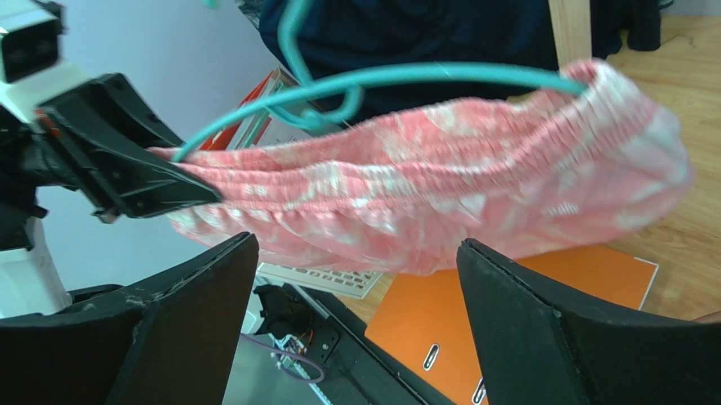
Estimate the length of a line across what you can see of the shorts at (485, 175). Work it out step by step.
Physical span ≈ 35.0 cm
Edges: (200, 242), (679, 131)
Apparent span = sqrt((679 - 200)^2 + (242 - 131)^2) = 492 px
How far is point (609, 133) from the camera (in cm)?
17.7
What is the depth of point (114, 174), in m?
0.271
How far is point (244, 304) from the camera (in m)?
0.137
